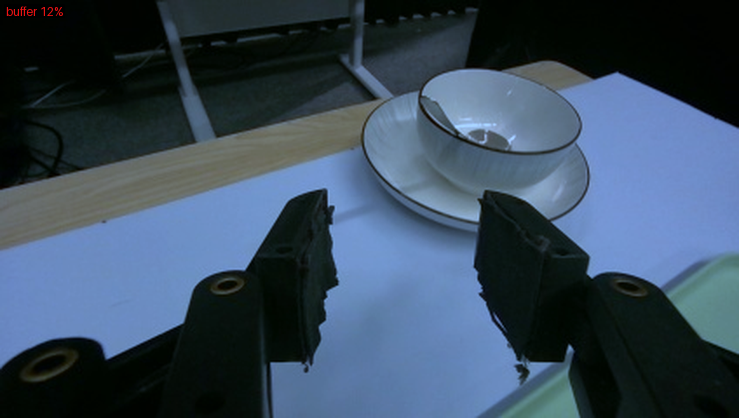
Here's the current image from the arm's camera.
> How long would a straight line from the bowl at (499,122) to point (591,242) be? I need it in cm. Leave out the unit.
11.8
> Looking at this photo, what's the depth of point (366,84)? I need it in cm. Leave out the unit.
166.9
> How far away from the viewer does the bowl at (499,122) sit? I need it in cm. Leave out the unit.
31.4
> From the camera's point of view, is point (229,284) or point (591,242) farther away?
point (591,242)
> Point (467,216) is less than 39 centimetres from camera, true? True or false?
True.
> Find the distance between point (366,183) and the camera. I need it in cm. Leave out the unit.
31.2
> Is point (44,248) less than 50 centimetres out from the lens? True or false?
True.
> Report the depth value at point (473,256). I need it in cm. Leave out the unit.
26.6
